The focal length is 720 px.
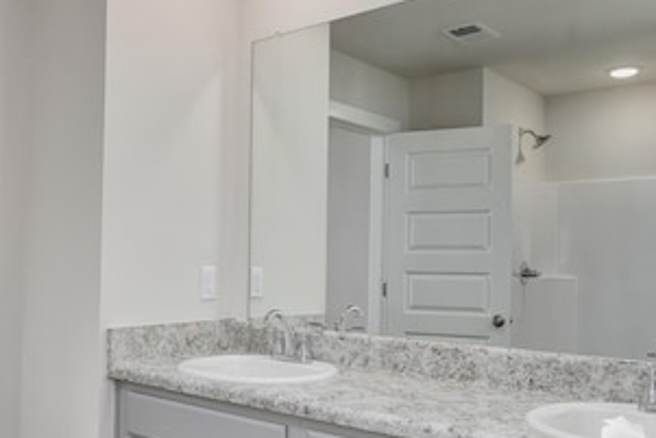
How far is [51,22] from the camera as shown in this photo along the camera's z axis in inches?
93.4

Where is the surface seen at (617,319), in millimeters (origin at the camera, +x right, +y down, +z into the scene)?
(711, 255, 1897)

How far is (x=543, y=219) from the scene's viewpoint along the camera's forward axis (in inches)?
81.5

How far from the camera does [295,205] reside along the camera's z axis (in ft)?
8.40

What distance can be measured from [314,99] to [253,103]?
0.78ft

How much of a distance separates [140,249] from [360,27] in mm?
1000

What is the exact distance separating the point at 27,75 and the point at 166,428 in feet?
4.33

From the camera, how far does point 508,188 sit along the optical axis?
2.15m

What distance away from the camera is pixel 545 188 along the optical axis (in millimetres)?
2068

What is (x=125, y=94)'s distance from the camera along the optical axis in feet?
7.26

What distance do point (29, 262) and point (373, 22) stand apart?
4.57 feet

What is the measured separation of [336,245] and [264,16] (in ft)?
2.82

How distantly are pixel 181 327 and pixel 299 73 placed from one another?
97cm

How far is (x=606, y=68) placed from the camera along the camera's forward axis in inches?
79.0

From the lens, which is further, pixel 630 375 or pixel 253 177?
pixel 253 177

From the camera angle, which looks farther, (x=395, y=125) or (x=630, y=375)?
(x=395, y=125)

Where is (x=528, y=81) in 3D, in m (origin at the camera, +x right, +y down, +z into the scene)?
(0.55, -0.38, 2.13)

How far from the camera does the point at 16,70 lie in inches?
93.8

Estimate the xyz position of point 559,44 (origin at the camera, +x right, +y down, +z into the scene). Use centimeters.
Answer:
(61, -47, 207)

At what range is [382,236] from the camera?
2.39 metres
